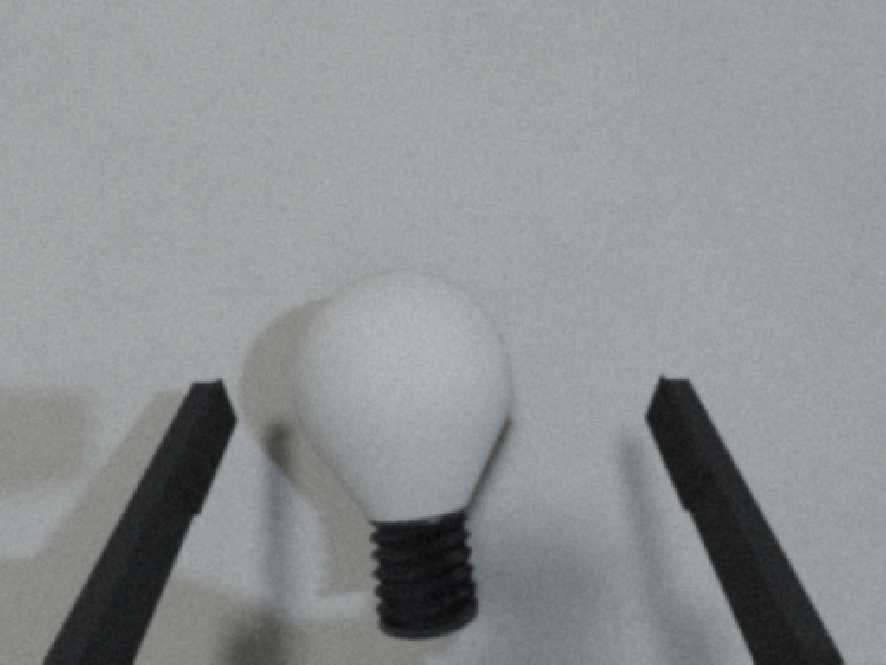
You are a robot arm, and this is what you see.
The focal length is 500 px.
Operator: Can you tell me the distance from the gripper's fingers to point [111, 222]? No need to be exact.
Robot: around 12cm
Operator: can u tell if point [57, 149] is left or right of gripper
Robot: left
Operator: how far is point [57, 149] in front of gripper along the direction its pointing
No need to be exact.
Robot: around 7cm
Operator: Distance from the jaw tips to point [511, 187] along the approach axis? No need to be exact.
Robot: around 9cm
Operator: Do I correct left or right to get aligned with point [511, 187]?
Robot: right
